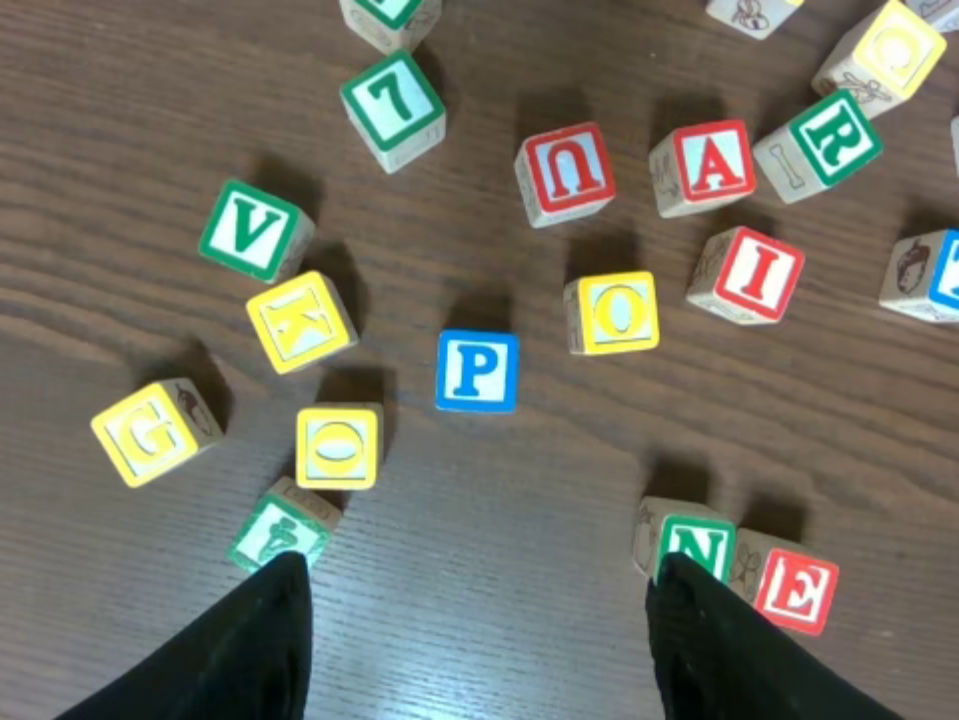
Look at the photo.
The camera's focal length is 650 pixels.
Are the gripper and the green-topped cube located at [394, 103] aligned to within 3 centimetres? Yes or no?
no

Tell me if the yellow cube located at [158, 427] is further right than the fingers. Yes or no?
no

Give the horizontal offset in the image from the fingertips to the yellow-topped end cube located at [340, 429]. Measure in cm. Just the number. Positive means right.
-5.0

What depth does the camera see the yellow cube located at [158, 427] at in cm? Just the number.
23.9

How far does the hand need to go straight ahead to be even with the yellow-topped end cube located at [340, 429] in cm? Just the number.
13.6

Tool tip moves 10 centimetres along its heading. Still short of the green-topped cube located at [394, 103] afterwards? Yes or no?
yes

